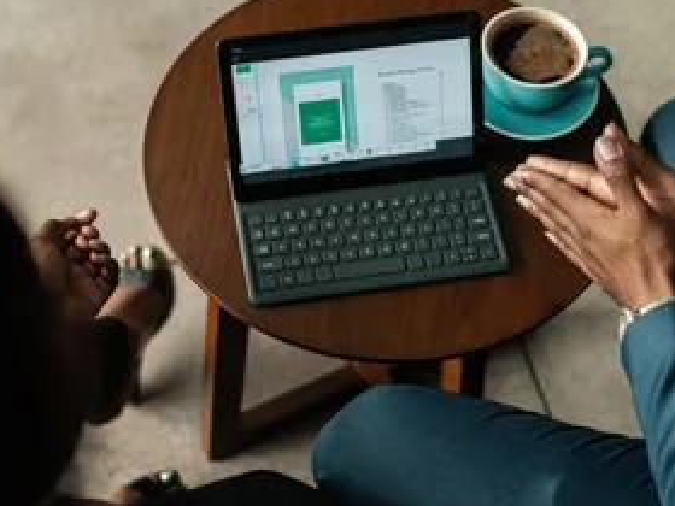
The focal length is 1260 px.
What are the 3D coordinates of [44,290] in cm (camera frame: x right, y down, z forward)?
(-15, 2, 65)

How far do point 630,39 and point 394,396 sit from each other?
1.00 metres

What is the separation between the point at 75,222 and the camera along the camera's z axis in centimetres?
127

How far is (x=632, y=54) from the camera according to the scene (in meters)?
2.01

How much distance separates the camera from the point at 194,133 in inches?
52.5

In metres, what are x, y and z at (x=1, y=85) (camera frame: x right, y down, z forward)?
(-0.51, -0.25, 1.91)

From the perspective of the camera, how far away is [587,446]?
47.1 inches

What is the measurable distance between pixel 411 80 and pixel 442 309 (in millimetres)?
226

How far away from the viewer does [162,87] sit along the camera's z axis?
4.48 feet

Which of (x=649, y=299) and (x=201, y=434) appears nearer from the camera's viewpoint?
(x=649, y=299)

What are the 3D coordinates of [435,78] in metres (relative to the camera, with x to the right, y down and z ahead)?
(0.10, -0.17, 1.23)

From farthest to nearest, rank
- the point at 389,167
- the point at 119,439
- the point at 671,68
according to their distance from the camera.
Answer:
the point at 671,68, the point at 119,439, the point at 389,167

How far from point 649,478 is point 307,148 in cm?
46

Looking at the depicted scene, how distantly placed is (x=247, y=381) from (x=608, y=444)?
616 mm

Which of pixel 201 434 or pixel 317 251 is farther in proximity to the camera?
pixel 201 434

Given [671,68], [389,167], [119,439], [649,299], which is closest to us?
[649,299]

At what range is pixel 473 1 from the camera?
1.43 meters

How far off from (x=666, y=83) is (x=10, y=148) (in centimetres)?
102

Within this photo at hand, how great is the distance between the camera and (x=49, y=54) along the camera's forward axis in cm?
195

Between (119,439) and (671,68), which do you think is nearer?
(119,439)

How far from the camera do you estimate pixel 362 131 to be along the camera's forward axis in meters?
1.25

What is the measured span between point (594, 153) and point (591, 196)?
0.34ft

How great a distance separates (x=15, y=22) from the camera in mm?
1974
